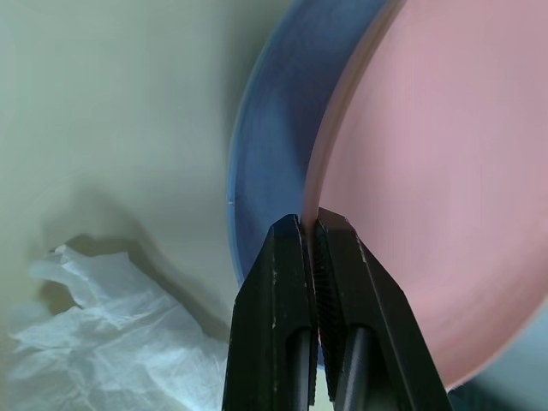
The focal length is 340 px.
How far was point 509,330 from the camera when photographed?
17.5 centimetres

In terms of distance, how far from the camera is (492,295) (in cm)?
17.6

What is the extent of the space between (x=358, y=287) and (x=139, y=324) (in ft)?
0.311

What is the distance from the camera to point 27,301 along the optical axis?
11.6cm

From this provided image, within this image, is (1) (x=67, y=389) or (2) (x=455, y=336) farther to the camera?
(2) (x=455, y=336)

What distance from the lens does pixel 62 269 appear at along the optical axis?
4.71 inches

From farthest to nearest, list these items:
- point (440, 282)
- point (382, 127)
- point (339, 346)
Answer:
point (440, 282) → point (382, 127) → point (339, 346)

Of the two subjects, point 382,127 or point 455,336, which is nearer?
point 382,127

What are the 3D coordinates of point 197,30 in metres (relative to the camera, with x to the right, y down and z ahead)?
(-0.028, -0.067, 0.129)

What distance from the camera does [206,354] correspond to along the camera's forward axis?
141 mm

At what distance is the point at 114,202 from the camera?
127mm

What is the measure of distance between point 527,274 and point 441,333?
64mm

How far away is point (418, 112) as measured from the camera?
0.115m

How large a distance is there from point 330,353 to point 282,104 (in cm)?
9.9

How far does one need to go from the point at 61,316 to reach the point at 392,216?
12.5 cm

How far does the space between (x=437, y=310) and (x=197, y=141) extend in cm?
13.4

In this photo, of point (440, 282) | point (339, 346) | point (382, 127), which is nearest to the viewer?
point (339, 346)

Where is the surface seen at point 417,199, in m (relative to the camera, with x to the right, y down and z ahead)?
(0.056, -0.002, 0.129)

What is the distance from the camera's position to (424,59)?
4.24 inches

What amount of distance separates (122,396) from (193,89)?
4.68 inches

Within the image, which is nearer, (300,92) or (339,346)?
(339,346)

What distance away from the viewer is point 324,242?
0.076 metres

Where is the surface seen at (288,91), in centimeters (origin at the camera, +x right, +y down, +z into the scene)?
(0.8, -4.6, 13.7)
